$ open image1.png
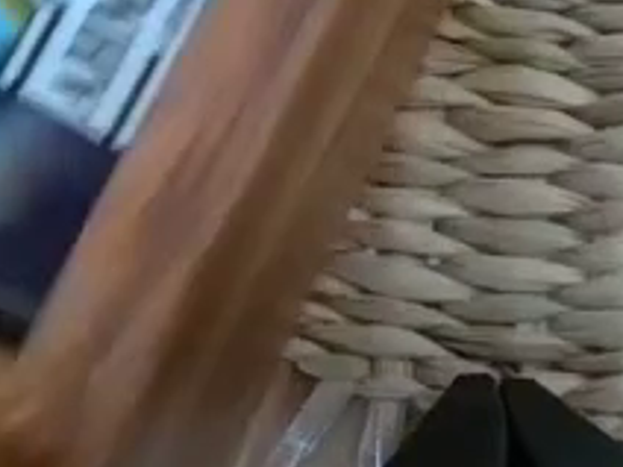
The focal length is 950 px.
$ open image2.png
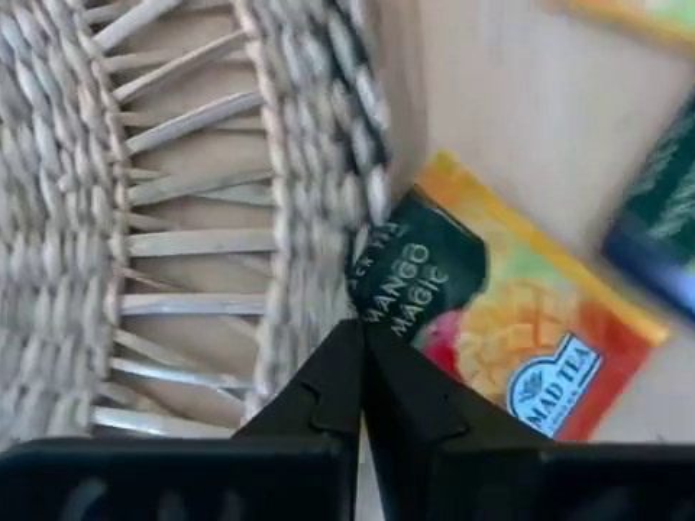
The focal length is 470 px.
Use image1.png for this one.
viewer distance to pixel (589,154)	10.6 cm
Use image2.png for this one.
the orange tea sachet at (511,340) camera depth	11.5 cm
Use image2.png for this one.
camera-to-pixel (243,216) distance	11.4 cm
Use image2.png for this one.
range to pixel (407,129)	12.1 cm
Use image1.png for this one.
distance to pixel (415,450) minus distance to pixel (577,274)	-2.1 cm
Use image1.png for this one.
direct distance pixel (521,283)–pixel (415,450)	2.9 cm
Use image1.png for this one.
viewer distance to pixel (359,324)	10.7 cm
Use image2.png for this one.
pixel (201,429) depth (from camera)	10.9 cm
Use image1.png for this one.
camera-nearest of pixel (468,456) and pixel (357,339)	Pixel (468,456)
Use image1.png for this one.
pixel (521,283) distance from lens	10.5 cm
